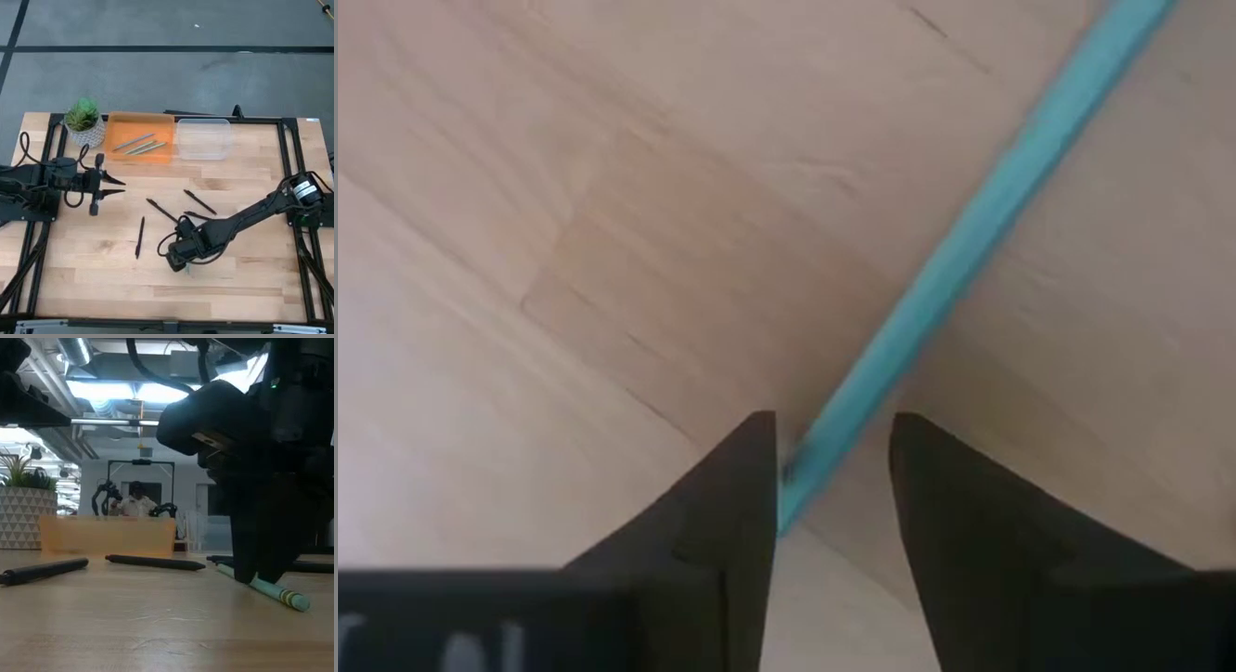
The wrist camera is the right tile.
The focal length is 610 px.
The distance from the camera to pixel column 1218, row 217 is 0.087m.
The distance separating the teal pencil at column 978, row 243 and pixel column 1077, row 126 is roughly 0.021m.
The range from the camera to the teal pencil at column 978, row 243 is 0.092m.
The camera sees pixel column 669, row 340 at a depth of 0.105m.
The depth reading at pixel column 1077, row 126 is 0.087m.
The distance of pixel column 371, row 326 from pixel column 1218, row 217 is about 0.146m.
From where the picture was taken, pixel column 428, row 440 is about 0.118m away.
